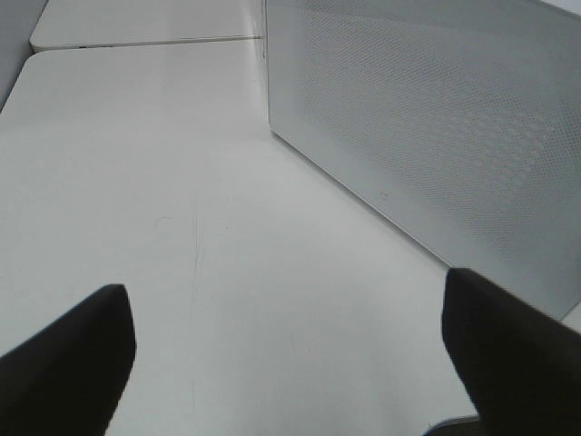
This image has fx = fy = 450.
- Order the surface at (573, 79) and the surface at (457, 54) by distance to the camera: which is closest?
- The surface at (573, 79).
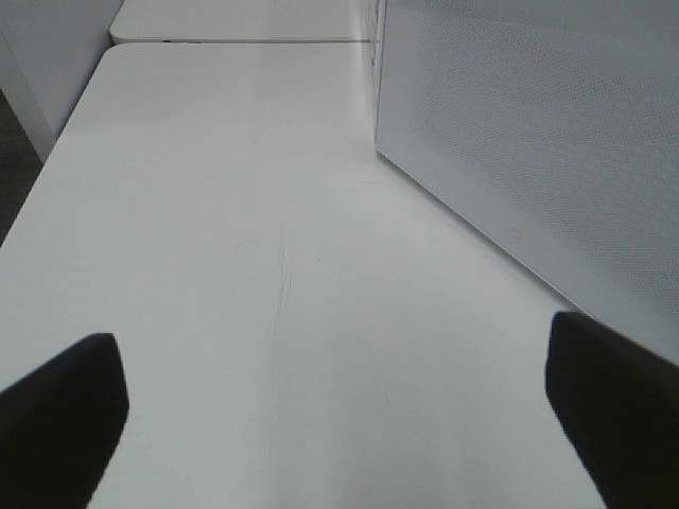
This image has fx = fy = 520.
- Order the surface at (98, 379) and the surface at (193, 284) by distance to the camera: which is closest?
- The surface at (98, 379).
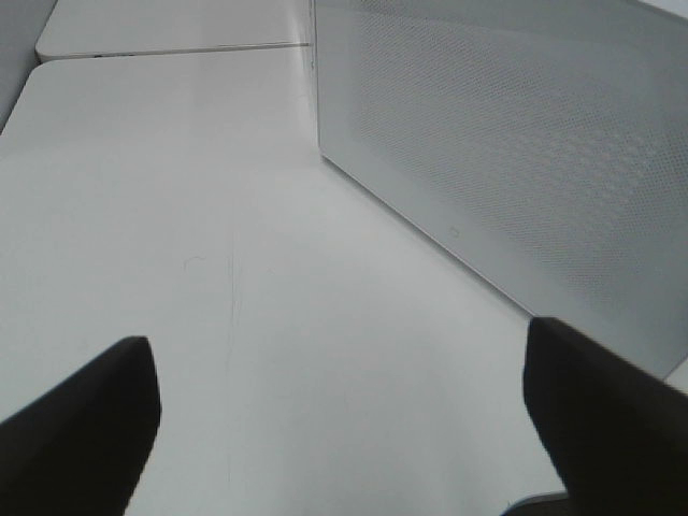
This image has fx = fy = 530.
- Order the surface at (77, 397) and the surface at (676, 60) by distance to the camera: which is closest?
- The surface at (77, 397).
